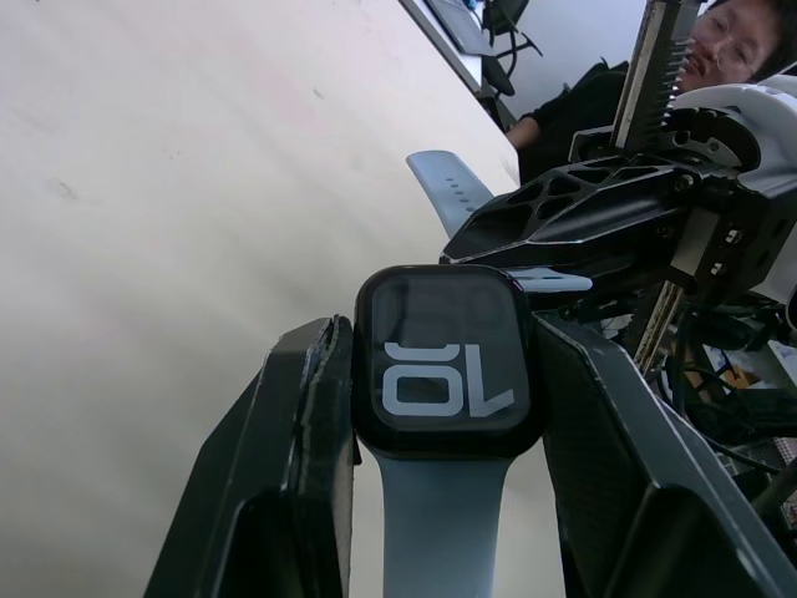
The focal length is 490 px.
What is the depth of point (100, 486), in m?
0.117
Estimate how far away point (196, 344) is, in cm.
15.4
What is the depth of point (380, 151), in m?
0.306
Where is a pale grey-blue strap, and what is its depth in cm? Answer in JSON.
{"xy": [441, 503], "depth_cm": 8.6}
